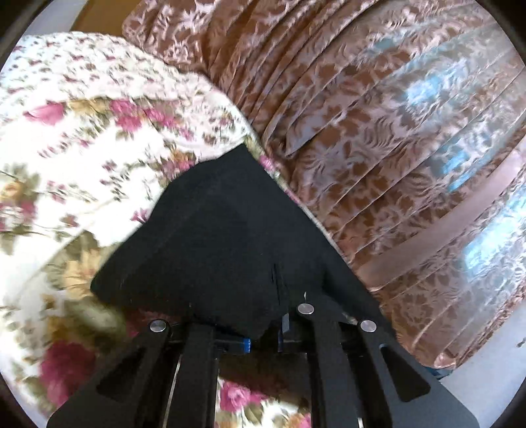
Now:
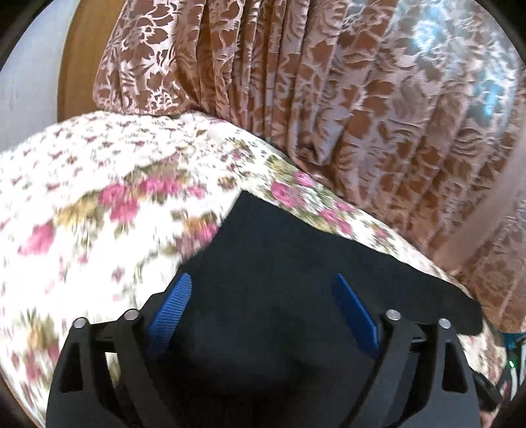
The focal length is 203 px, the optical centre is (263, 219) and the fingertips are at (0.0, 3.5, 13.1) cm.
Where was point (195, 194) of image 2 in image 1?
[185, 135]
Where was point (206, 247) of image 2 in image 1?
[184, 174]
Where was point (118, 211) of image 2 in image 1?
[123, 120]
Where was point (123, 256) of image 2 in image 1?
[117, 155]
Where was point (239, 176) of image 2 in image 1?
[219, 138]
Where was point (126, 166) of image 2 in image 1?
[136, 91]
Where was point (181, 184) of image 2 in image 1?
[176, 124]
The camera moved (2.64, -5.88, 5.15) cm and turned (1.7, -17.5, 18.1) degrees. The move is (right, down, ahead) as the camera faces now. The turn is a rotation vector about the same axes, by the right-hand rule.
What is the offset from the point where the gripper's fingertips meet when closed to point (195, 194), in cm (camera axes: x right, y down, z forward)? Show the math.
In image 1: (185, 135)
Lens distortion: too large to triangulate
Depth ≈ 27.1 cm
Right of the camera ≈ -9.5 cm
Down from the camera ≈ -3.5 cm
From the fingertips = (right, down, depth) - fingertips = (-9.5, -3.5, 27.1) - (0.0, 3.5, 13.1) = (-9.5, -7.0, 14.0) cm
Would closing now pinch that exact spot? no
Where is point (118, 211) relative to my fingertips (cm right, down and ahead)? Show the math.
In image 1: (123, 120)
Lens distortion: too large to triangulate
Depth ≈ 19.3 cm
Right of the camera ≈ -17.0 cm
Down from the camera ≈ -0.9 cm
From the fingertips = (right, down, depth) - fingertips = (-17.0, -0.9, 19.3) - (0.0, 3.5, 13.1) = (-17.0, -4.4, 6.2) cm
Would closing now pinch that exact spot? no
